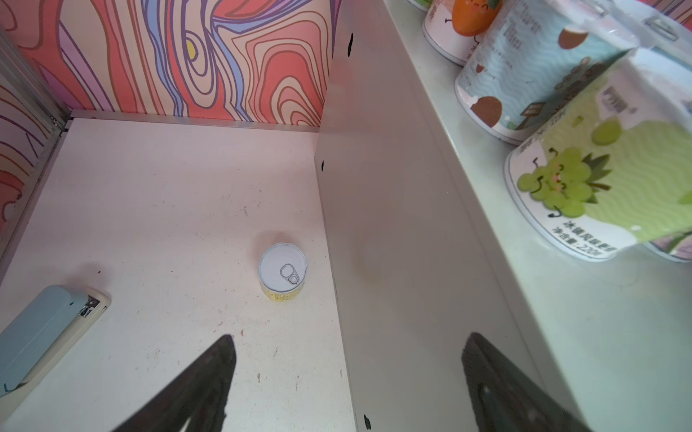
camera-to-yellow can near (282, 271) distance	37.0 cm.
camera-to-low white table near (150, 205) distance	42.6 cm.
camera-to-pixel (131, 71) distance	45.8 cm.
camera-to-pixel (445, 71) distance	18.7 cm.
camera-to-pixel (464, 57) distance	19.2 cm.
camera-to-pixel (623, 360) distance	10.5 cm.
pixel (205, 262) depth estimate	40.6 cm.
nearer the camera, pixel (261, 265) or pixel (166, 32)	Pixel (261, 265).
